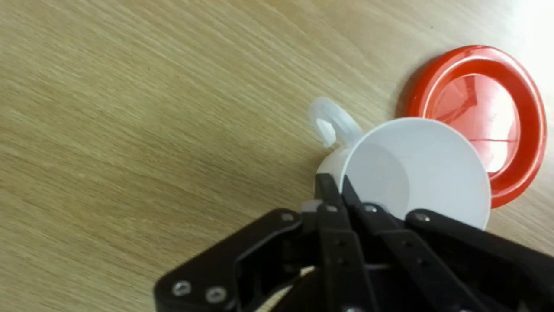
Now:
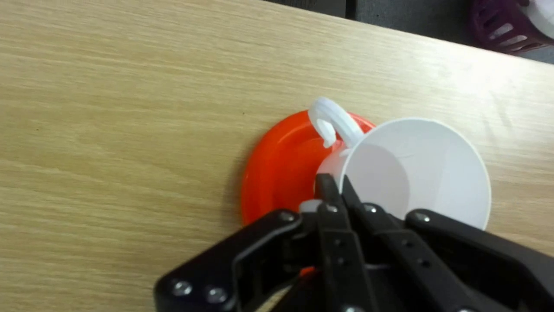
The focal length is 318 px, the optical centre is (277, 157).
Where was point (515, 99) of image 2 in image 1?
out of view
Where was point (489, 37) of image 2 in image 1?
out of view
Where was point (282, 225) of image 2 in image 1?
on the gripper
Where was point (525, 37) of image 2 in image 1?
out of view
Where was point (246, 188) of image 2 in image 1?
[420, 93]
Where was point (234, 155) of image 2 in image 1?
[415, 62]
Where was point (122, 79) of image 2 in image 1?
out of view
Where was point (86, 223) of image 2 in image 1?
[288, 66]
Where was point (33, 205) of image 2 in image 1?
[253, 32]
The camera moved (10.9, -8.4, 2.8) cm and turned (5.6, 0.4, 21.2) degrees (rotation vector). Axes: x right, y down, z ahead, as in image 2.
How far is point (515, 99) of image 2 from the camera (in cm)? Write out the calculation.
Same point in image 1: out of view, so can't triangulate
Depth by eye ≈ 29.9 cm
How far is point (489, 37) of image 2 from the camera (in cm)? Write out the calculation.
Same point in image 1: out of view, so can't triangulate
Depth by eye ≈ 45.8 cm
